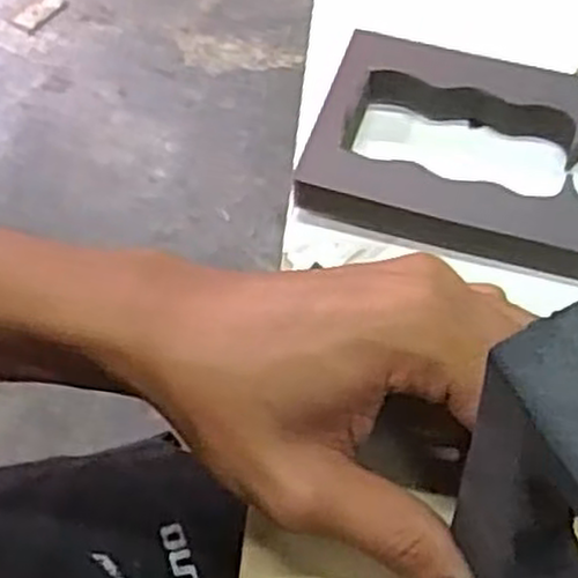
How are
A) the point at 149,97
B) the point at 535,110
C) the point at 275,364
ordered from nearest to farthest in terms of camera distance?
1. the point at 275,364
2. the point at 535,110
3. the point at 149,97

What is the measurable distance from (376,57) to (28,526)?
236 millimetres

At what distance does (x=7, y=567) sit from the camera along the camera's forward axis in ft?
1.16

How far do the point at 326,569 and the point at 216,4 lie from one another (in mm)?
1147

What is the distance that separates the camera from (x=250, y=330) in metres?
0.24

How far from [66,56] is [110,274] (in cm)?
111.5

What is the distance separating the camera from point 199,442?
23.8cm

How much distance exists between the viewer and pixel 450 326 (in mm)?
218

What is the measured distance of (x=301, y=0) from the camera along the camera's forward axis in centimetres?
126.8

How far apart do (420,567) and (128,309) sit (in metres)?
0.11

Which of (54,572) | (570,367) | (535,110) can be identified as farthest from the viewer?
(54,572)

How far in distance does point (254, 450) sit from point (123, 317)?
56 millimetres

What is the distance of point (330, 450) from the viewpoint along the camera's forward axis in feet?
0.76

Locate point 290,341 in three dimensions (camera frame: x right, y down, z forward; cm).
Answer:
(0.1, 1.4, 22.8)

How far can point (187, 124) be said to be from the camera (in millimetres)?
1214

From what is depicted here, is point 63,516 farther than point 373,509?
Yes

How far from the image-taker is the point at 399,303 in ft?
0.73

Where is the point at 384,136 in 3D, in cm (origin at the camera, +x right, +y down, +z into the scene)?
(3.8, -6.0, 34.1)

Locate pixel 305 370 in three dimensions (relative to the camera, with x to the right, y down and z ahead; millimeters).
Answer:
(4, 21, 224)

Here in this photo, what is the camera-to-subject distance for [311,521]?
0.23 meters

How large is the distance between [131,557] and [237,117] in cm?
91.5

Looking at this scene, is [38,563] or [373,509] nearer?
[373,509]

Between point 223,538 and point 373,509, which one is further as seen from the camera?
point 223,538
